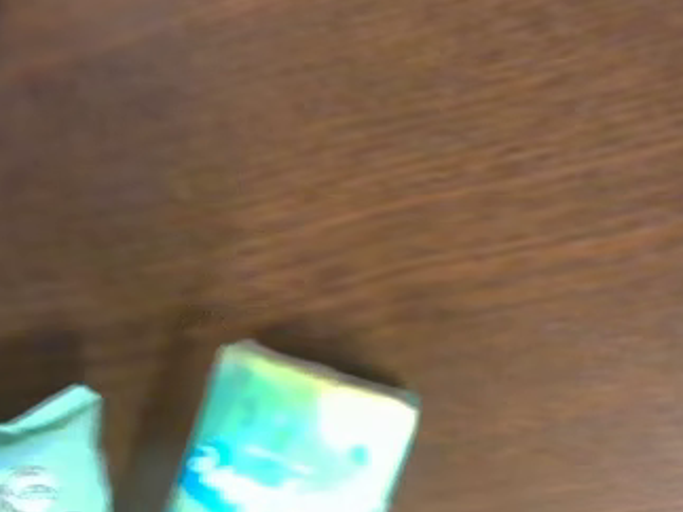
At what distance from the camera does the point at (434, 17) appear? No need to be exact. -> 0.21 meters
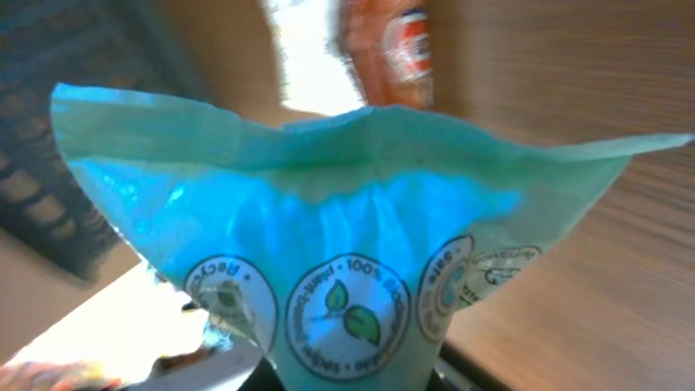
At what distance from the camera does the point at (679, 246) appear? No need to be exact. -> 0.14 meters
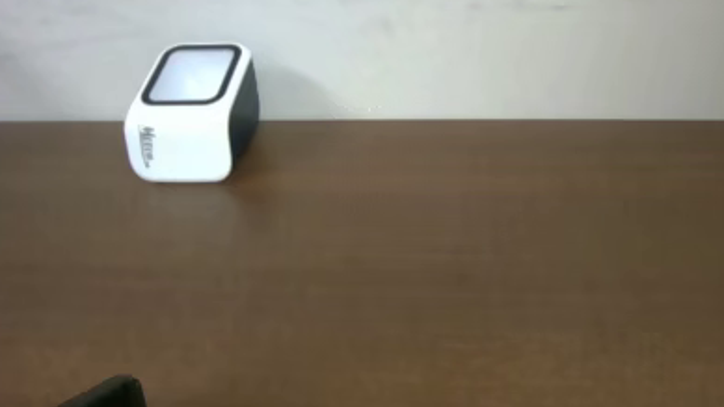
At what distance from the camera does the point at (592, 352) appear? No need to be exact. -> 0.33 meters
